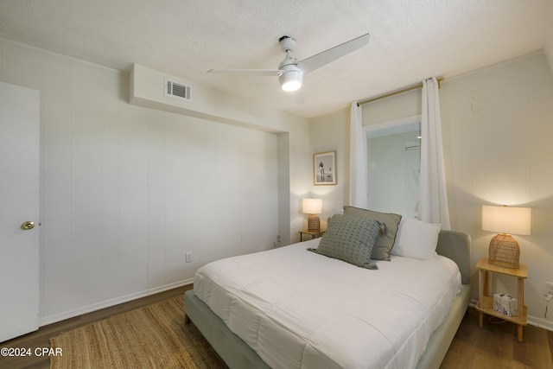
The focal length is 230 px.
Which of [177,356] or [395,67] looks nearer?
[177,356]

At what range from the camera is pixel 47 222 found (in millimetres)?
2131

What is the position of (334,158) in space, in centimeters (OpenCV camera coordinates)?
(95, -42, 379)

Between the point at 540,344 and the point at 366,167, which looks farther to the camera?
the point at 366,167

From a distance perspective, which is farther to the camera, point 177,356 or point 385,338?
point 177,356

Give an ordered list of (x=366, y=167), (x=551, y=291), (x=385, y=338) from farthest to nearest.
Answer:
(x=366, y=167) > (x=551, y=291) > (x=385, y=338)

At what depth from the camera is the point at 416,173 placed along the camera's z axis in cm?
346

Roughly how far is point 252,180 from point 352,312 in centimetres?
265

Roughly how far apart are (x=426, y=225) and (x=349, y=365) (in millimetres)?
1900

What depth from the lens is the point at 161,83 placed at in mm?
2531

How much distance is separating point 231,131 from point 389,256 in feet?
8.43

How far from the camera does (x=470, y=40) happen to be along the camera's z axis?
1999 millimetres

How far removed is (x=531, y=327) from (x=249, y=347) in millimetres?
2577

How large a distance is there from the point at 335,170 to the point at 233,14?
2656 millimetres

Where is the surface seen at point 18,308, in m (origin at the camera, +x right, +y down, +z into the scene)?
(-2.12, 1.02, 1.92)

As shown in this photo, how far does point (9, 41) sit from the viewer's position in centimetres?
199

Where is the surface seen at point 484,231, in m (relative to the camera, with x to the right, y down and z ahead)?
(2.16, 0.49, 2.43)

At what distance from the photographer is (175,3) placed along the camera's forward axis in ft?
5.27

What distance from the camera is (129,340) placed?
1912mm

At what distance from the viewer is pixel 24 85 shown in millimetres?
2078

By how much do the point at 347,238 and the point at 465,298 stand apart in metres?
1.13

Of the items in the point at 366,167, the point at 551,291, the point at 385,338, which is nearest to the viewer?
the point at 385,338

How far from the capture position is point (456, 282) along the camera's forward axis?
2008mm
